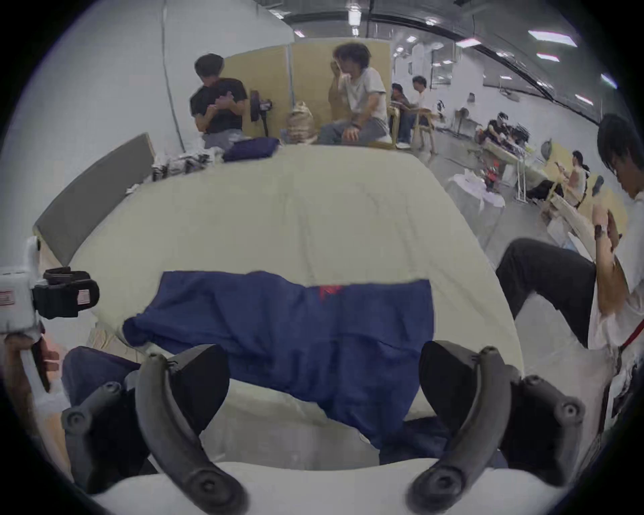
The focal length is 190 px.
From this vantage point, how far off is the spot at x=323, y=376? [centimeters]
22.5

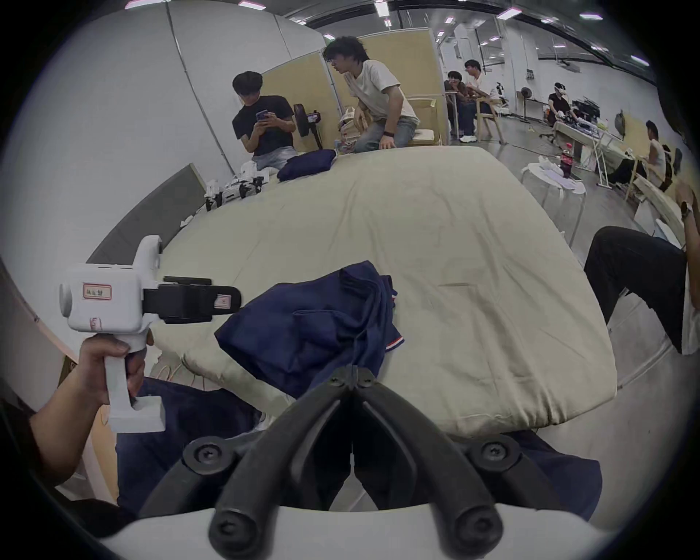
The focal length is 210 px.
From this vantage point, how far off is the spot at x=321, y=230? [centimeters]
55.0

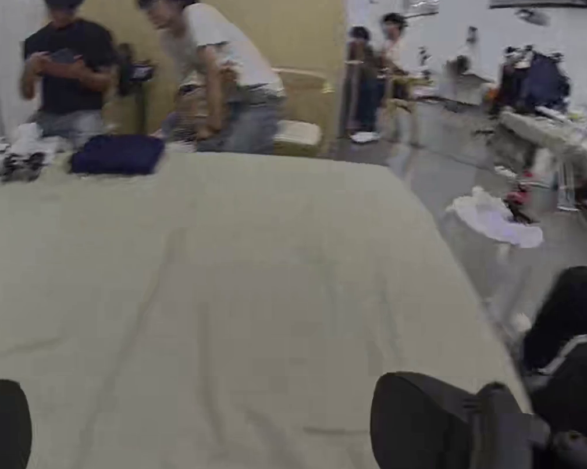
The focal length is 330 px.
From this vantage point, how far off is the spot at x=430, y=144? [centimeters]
353.5

